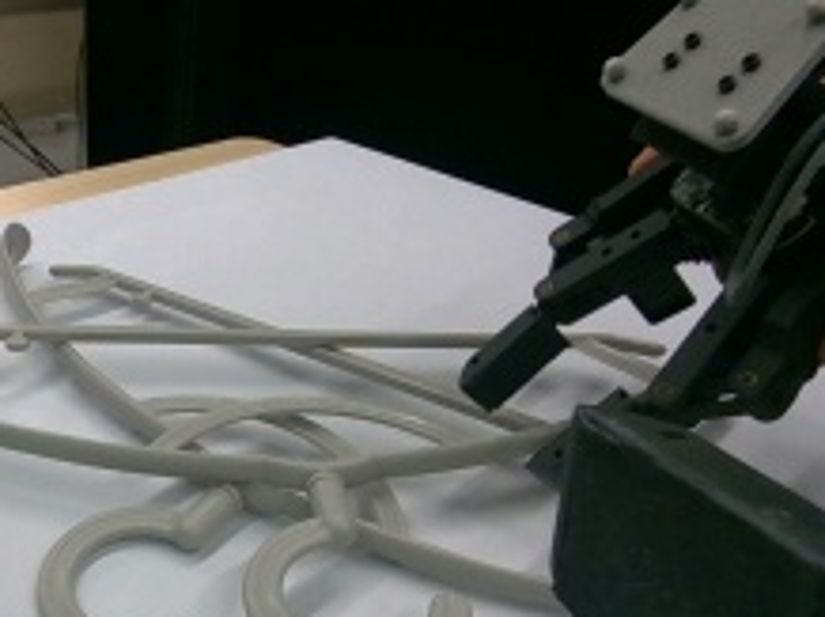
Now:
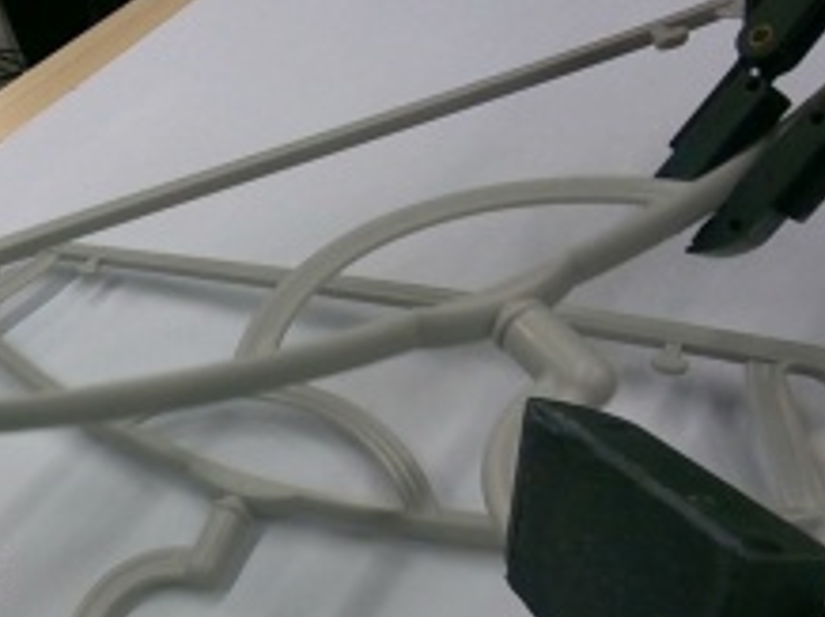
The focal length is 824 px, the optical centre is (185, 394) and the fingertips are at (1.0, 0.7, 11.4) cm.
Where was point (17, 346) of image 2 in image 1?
[61, 339]
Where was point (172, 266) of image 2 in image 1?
[212, 315]
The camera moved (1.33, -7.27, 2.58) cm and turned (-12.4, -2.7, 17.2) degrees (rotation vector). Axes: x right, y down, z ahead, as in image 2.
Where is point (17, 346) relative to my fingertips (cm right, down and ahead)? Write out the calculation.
Same point in image 1: (61, 339)
Lens distortion: small
Without the rotation = (61, 339) rotated by (12.4, 2.7, -17.2) degrees = (58, 193)
Shift in y = 193 - 346 = -153 px
Pixels from centre = 193 - 394 = -201 px
Depth = (focal length · move down - pixels from centre · move ahead) / shift = (824 · (-7.27) - (-201) · 2.58) / (-153) = (-5990.48 - (-518.58)) / (-153) = -5471.9 / (-153) = 35.8 cm
Right of the camera = (x - centre x) · depth / focal length = (17 - 185) · 35.8 / 824 = -7.3 cm
Down from the camera = (y - centre y) · depth / focal length = (346 - 394) · 35.8 / 824 = -2.1 cm
Offset = (right, down, depth) - fingertips = (-7.3, -2.1, 35.8) - (1.0, 0.7, 11.4) = (-8.3, -2.8, 24.4) cm
Between the fingers? no
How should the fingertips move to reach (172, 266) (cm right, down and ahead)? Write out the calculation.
Same point in image 1: (212, 315)
Lens distortion: small
Without the rotation = (212, 315) rotated by (12.4, 2.7, -17.2) degrees = (199, 120)
Shift in y = 120 - 266 = -146 px
Pixels from centre = 120 - 394 = -274 px
Depth = (focal length · move down - pixels from centre · move ahead) / shift = (824 · (-7.27) - (-274) · 2.58) / (-146) = (-5990.48 - (-706.92)) / (-146) = -5283.56 / (-146) = 36.2 cm
Right of the camera = (x - centre x) · depth / focal length = (172 - 185) · 36.2 / 824 = -0.6 cm
Down from the camera = (y - centre y) · depth / focal length = (266 - 394) · 36.2 / 824 = -5.6 cm
Offset = (right, down, depth) - fingertips = (-0.6, -5.6, 36.2) - (1.0, 0.7, 11.4) = (-1.6, -6.3, 24.8) cm
Between the fingers? no
